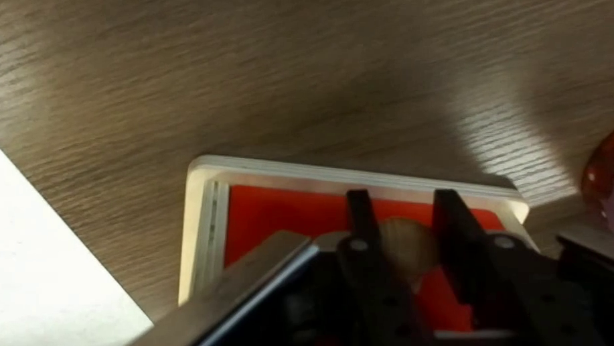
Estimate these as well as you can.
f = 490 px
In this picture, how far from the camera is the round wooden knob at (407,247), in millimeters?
It's about 153mm away.
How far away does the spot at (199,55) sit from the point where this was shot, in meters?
It's roughly 0.176m from the lens.
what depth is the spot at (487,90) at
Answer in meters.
0.188m.
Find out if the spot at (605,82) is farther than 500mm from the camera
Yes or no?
no
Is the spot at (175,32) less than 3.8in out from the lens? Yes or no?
no
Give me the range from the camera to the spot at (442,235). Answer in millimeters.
I'd say 147mm.
